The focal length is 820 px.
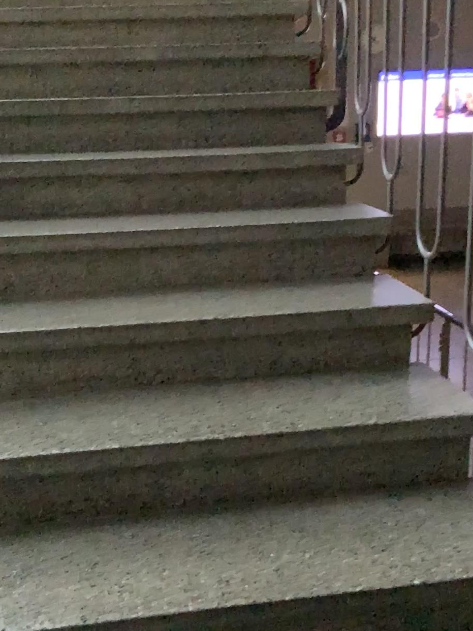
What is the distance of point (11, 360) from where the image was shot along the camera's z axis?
1770 mm

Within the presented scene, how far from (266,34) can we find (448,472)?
1851mm

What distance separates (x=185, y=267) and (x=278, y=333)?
348 mm

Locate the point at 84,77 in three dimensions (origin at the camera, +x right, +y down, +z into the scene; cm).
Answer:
(-51, -80, 277)

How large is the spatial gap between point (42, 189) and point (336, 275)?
85 centimetres

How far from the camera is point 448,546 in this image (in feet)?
4.67

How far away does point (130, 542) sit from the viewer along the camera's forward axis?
148cm

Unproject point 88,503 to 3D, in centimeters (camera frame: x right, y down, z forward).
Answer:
(-28, 36, 155)

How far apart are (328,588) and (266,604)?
10 centimetres

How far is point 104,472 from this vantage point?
1538 millimetres

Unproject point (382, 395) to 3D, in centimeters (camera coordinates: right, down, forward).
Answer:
(31, 17, 175)

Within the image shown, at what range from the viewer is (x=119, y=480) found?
155 centimetres

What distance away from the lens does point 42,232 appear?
210cm

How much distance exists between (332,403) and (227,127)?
1.26 metres

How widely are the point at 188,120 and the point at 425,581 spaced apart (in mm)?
1750

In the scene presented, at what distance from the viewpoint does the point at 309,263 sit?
2.10 metres

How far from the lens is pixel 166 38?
2.89 meters

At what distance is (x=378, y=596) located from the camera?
135 cm
